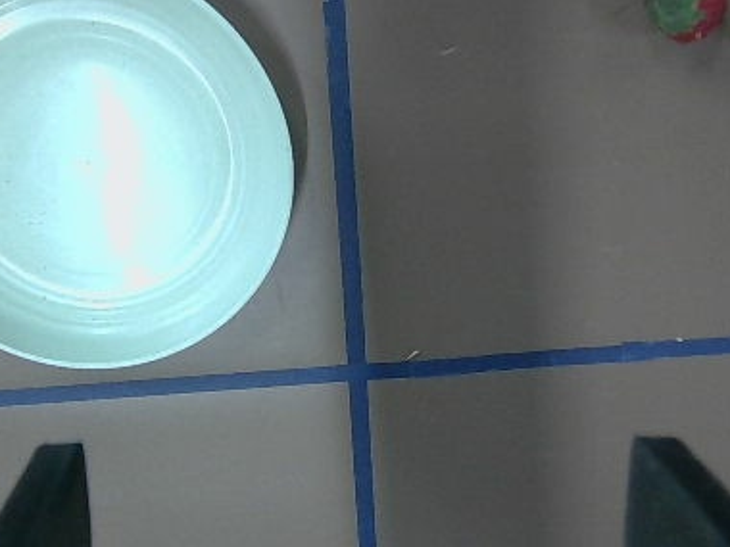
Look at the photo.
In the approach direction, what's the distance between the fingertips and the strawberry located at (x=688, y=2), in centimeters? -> Estimated 24.6 centimeters.
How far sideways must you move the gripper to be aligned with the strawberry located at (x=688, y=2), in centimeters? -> Just about 15.0 centimeters right.
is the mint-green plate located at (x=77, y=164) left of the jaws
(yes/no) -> yes
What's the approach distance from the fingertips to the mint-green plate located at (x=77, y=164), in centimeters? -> 27.5 centimeters ahead.
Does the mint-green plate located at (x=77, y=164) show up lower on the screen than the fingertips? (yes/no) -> No.
